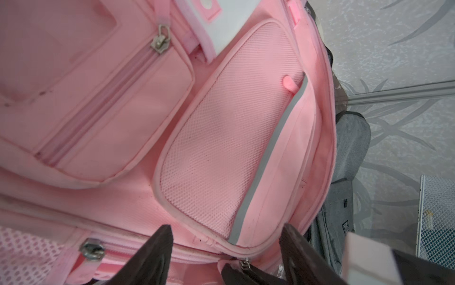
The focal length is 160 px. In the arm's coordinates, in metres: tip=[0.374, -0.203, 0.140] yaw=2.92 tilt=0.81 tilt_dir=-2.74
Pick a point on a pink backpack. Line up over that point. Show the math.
Pink backpack: at (168, 112)
Spot straight below the gripper: (195, 210)
Gap right in the picture ≈ -0.017 m
Gap up in the picture ≈ 0.070 m
Picture right, in the arm's axes = (cos(yaw), sin(yaw)) = (cos(2.92), sin(2.92)) = (-0.976, 0.220)
Picture up, in the arm's axes = (-sin(yaw), cos(yaw)) = (-0.220, -0.976)
Move = gap right × picture right + gap up × picture up = -0.017 × (-0.976, 0.220) + 0.070 × (-0.220, -0.976) = (0.001, -0.072) m
New position = tip + move = (0.374, -0.203) + (0.001, -0.072) = (0.375, -0.275) m
Distance to move = √(0.001² + (-0.072)²) = 0.072 m
Lined up already (within 0.02 m)? 0.072 ≥ 0.02, so no
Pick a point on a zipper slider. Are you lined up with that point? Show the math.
Zipper slider: at (160, 44)
Spot straight below the gripper: (195, 210)
Gap right in the picture ≈ -0.024 m
Gap up in the picture ≈ 0.109 m
Picture right, in the arm's axes = (cos(yaw), sin(yaw)) = (cos(2.92), sin(2.92)) = (-0.976, 0.220)
Picture up, in the arm's axes = (-sin(yaw), cos(yaw)) = (-0.220, -0.976)
Move = gap right × picture right + gap up × picture up = -0.024 × (-0.976, 0.220) + 0.109 × (-0.220, -0.976) = (-0.001, -0.112) m
New position = tip + move = (0.374, -0.203) + (-0.001, -0.112) = (0.373, -0.315) m
Distance to move = √((-0.001)² + (-0.112)²) = 0.112 m
Lined up (within 0.02 m)? 0.112 ≥ 0.02, so no
